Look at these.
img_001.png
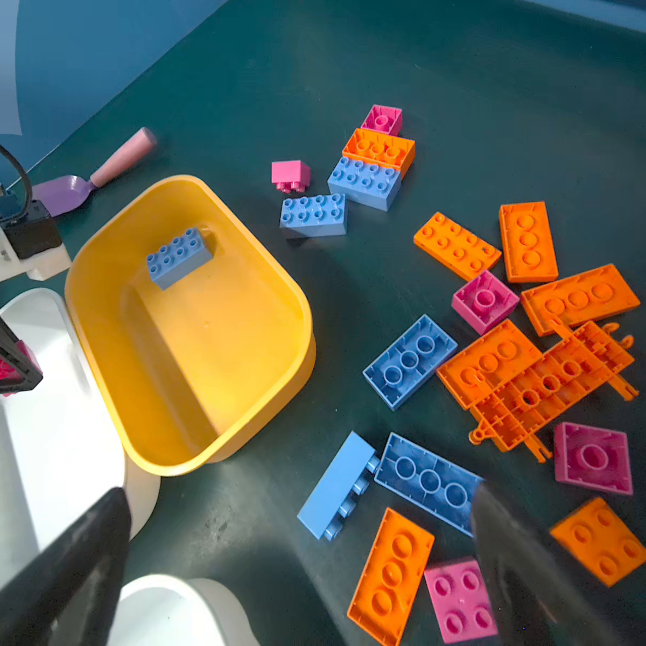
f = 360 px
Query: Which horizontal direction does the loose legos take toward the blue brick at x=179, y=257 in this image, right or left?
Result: left
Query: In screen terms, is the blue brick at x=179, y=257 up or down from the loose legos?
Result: up
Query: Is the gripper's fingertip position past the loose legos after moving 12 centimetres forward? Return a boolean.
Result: False
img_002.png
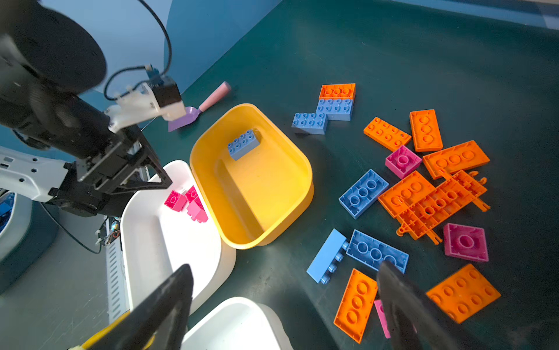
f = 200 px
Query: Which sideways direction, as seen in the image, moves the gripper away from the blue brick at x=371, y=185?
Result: left
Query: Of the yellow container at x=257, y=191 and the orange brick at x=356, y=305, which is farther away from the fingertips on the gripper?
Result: yellow container
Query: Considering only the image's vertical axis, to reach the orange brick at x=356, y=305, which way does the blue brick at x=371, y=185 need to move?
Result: down
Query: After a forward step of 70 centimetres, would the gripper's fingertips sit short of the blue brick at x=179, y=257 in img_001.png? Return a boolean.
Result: False
